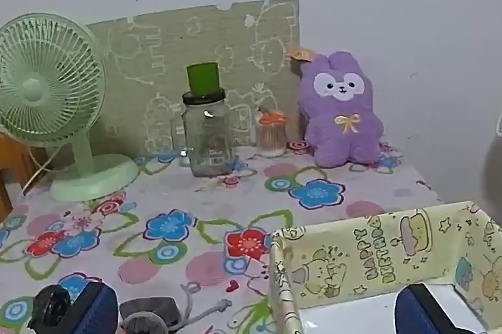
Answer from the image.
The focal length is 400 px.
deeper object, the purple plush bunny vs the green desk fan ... The purple plush bunny.
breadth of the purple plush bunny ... 12.0 cm.
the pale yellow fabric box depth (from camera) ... 35.0 cm.
